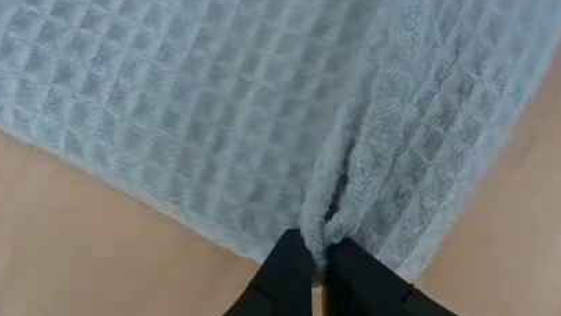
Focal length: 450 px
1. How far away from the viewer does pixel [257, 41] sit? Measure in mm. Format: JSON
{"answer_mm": 125}
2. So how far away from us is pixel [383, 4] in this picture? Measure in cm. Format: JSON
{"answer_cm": 12.2}
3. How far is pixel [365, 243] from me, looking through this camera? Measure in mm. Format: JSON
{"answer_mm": 113}
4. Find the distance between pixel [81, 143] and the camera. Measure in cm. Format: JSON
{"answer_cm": 11.7}
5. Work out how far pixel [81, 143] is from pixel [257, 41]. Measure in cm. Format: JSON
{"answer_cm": 5.5}
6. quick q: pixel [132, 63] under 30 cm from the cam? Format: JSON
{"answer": true}
